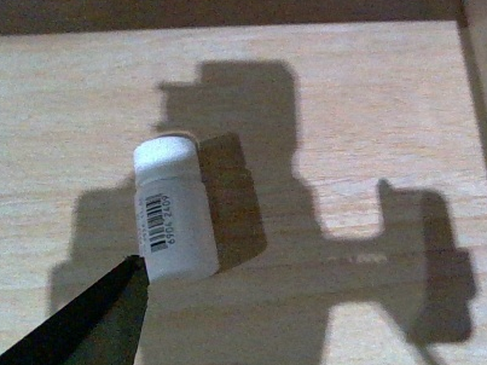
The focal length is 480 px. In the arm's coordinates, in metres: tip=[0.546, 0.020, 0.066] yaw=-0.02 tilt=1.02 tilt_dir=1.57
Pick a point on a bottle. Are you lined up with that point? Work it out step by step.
Bottle: at (173, 206)
Spot straight below the gripper: (324, 348)
Offset right in the image ~ -0.060 m
Offset up in the image ~ 0.048 m
Image right, in the arm's axes = (cos(yaw), sin(yaw)) = (cos(-0.02), sin(-0.02)) = (1.000, -0.020)
Image up, in the arm's axes = (-sin(yaw), cos(yaw)) = (0.020, 1.000)
Move = offset right * image right + offset up * image up = -0.060 * (1.000, -0.020) + 0.048 * (0.020, 1.000) = (-0.059, 0.049) m
Target = tip + move = (0.546, 0.020) + (-0.059, 0.049) = (0.487, 0.069) m
Length of the move = sqrt((-0.059)**2 + 0.049**2) = 0.077 m
Lined up (within 0.02 m)? 0.077 >= 0.02, so no
